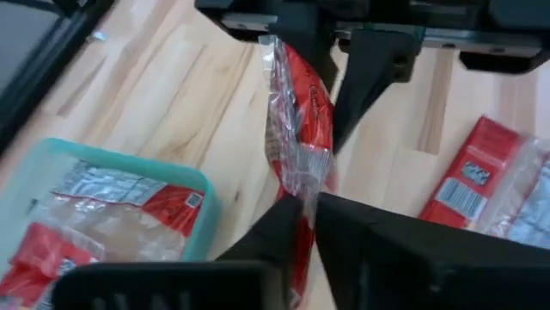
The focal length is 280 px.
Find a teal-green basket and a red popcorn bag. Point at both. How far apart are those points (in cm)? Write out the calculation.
Teal-green basket: pixel (40, 168), depth ≈ 27.5 cm
Red popcorn bag: pixel (298, 126), depth ≈ 10.6 cm
Difference across the image ≈ 24.5 cm
Depth difference = 27.5 - 10.6 = 16.9 cm
Distance = √(difference across the image² + depth difference²) = √(24.5² + 16.9²) = 29.8 cm
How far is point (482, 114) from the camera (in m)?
0.29
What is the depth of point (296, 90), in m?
0.11
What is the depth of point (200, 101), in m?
0.34
